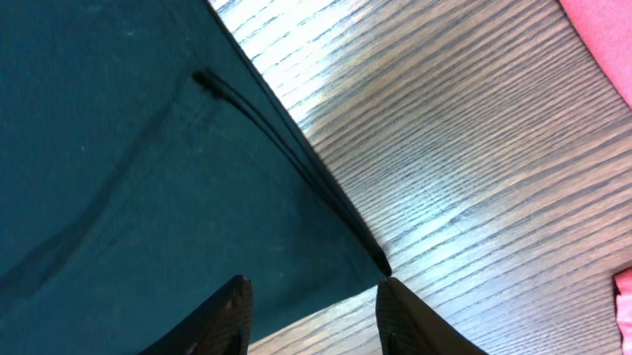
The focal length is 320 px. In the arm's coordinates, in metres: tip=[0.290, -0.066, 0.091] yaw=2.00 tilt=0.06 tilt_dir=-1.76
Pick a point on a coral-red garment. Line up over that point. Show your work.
Coral-red garment: pixel (599, 18)
Spot straight below the gripper: (322, 170)
Error right in the picture ~ 0.126 m
Error up in the picture ~ 0.080 m
Picture right, in the arm's axes = (cos(yaw), sin(yaw)) = (cos(2.00), sin(2.00)) = (-0.416, 0.909)
Picture up, in the arm's axes = (-sin(yaw), cos(yaw)) = (-0.909, -0.416)
Move = error right * picture right + error up * picture up = 0.126 * (-0.416, 0.909) + 0.080 * (-0.909, -0.416) = (-0.125, 0.081) m
Target = tip + move = (0.290, -0.066) + (-0.125, 0.081) = (0.165, 0.015) m
Length of the move = sqrt((-0.125)**2 + 0.081**2) = 0.149 m
Lined up to begin with (within 0.02 m)? 0.149 >= 0.02, so no
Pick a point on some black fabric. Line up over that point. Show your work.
Black fabric: pixel (172, 193)
Spot straight below the gripper: (322, 170)
Error right in the picture ~ -0.095 m
Error up in the picture ~ -0.019 m
Picture right, in the arm's axes = (cos(yaw), sin(yaw)) = (cos(2.00), sin(2.00)) = (-0.416, 0.909)
Picture up, in the arm's axes = (-sin(yaw), cos(yaw)) = (-0.909, -0.416)
Move = error right * picture right + error up * picture up = -0.095 * (-0.416, 0.909) + (-0.019) * (-0.909, -0.416) = (0.057, -0.078) m
Target = tip + move = (0.290, -0.066) + (0.057, -0.078) = (0.347, -0.144) m
Length of the move = sqrt(0.057**2 + (-0.078)**2) = 0.097 m
Lined up to begin with (within 0.02 m)? 0.097 >= 0.02, so no
